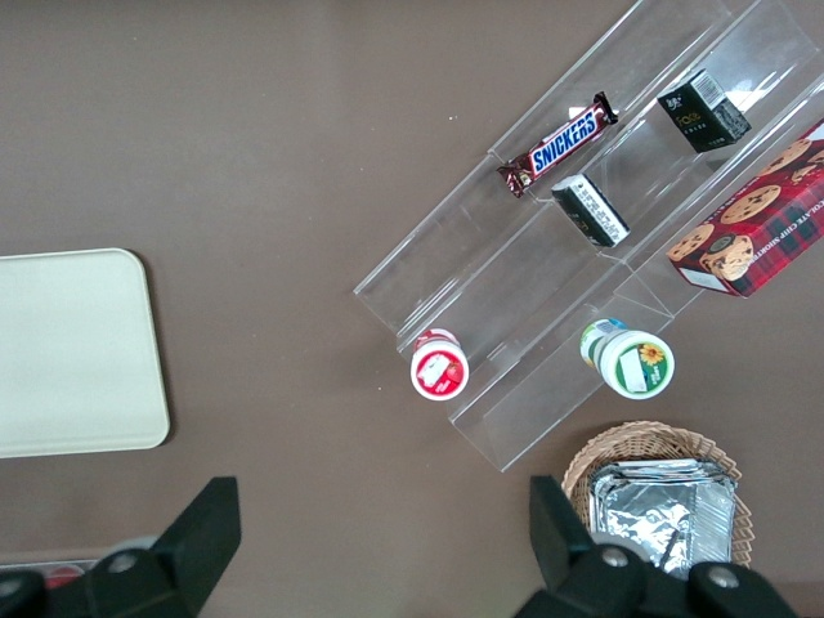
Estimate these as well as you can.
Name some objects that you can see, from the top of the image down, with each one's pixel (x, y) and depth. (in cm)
- chocolate bar: [525, 169], 51.2 cm
- chocolate bar: [581, 200], 44.6 cm
- clear acrylic rack: [518, 285], 62.0 cm
- white green lidded container: [636, 365], 38.0 cm
- white green lidded container: [439, 367], 44.4 cm
- wicker basket: [640, 440], 62.9 cm

